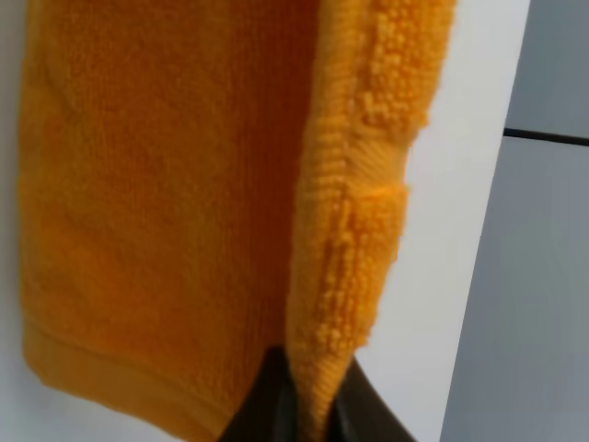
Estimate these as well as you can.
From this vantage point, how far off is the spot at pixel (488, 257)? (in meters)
Around 0.402 m.
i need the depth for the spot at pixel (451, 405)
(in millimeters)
It's about 430 mm away.
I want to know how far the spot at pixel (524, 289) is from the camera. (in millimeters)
I'd say 407 mm.
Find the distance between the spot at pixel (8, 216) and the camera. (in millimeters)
The spot at pixel (8, 216) sits about 190 mm away.
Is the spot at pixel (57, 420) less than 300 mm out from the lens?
Yes
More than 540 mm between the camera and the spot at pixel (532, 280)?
No
